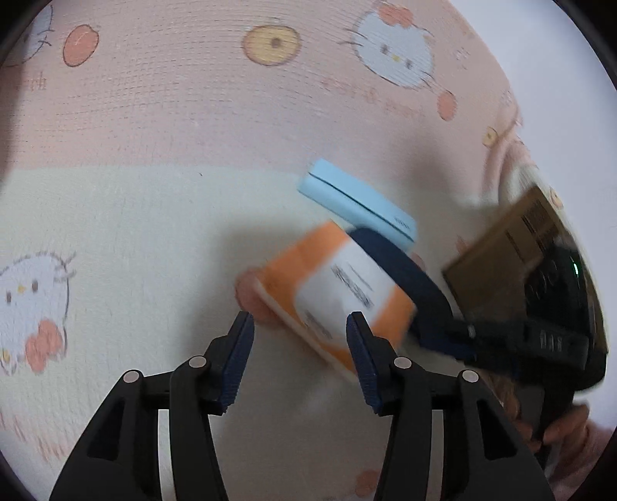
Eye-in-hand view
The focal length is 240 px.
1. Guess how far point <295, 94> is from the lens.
24.0 cm.
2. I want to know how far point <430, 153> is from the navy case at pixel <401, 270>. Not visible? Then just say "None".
28.9 cm.
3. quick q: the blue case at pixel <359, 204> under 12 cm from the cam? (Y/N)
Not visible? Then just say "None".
N.
